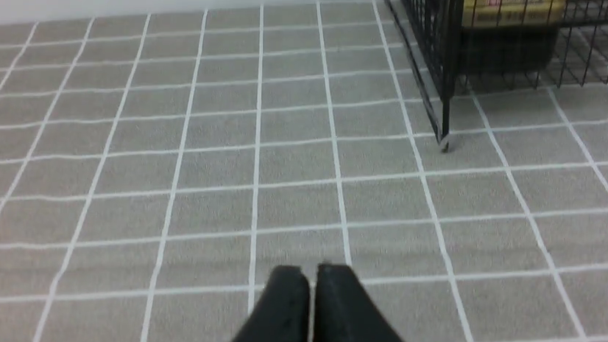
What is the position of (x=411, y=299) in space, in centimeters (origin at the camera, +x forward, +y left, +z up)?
(31.0, -4.9, -5.9)

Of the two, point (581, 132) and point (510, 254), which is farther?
point (581, 132)

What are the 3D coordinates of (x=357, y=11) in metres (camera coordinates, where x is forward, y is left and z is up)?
(0.558, -0.045, 0.135)

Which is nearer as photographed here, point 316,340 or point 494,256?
point 316,340

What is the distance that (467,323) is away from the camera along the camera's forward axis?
29.9cm

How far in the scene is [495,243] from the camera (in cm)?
33.7

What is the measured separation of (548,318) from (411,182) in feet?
0.356

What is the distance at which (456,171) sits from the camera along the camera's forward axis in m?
0.383

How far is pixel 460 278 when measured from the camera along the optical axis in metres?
0.319

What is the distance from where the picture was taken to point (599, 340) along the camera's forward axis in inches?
11.35

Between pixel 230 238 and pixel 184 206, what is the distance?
0.126 feet

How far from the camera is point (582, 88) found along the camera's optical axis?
0.445 metres

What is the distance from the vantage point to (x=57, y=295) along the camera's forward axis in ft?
1.053

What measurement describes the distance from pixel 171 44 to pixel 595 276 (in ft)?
1.164

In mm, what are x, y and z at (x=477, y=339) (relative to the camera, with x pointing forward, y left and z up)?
(292, -75, -73)

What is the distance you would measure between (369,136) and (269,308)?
1.060 feet

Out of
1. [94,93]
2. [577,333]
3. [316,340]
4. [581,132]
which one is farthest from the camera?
[94,93]

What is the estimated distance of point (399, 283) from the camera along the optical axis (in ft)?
1.045

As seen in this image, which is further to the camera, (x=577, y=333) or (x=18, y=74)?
(x=18, y=74)

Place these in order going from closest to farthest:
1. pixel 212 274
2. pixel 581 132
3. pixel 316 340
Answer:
pixel 316 340, pixel 212 274, pixel 581 132

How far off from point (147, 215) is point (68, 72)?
0.626 feet

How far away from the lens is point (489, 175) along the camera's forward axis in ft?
1.243

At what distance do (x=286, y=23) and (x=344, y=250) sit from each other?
0.881 feet
